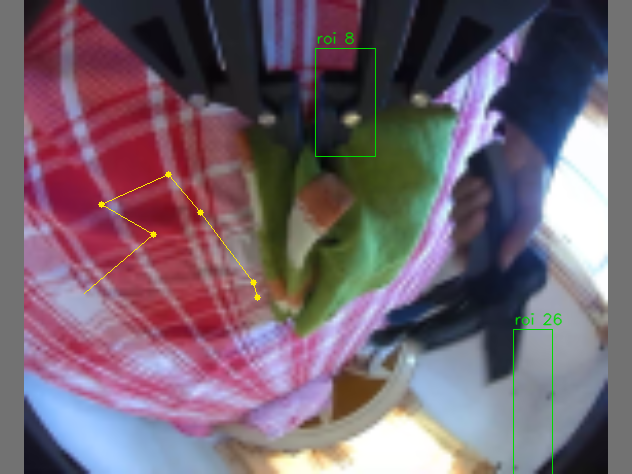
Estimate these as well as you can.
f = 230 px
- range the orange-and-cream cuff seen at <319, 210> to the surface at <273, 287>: 10 cm.
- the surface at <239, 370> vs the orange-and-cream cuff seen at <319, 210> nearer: The orange-and-cream cuff seen at <319, 210>.
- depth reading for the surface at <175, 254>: 13 cm.
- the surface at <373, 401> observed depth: 121 cm.
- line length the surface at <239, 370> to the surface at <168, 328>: 22 cm.
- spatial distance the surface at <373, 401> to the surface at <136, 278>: 175 cm.
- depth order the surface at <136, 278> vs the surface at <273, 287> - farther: The surface at <273, 287>.
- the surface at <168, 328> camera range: 18 cm.
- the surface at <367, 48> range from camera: 5 cm.
